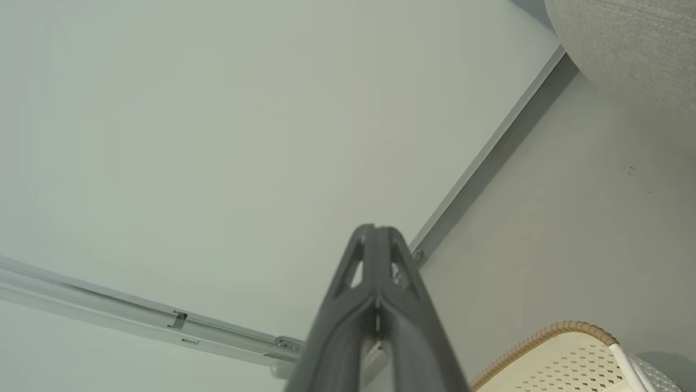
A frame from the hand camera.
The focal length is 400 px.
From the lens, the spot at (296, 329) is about 41.0in away.
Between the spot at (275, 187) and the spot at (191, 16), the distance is 13.3in.
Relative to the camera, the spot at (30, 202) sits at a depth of 31.4in.
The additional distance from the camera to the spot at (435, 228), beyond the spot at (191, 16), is 13.2in.
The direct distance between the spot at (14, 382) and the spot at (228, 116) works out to 22.8in.
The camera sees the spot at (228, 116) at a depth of 29.1in.
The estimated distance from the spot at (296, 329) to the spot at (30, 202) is 25.7in.
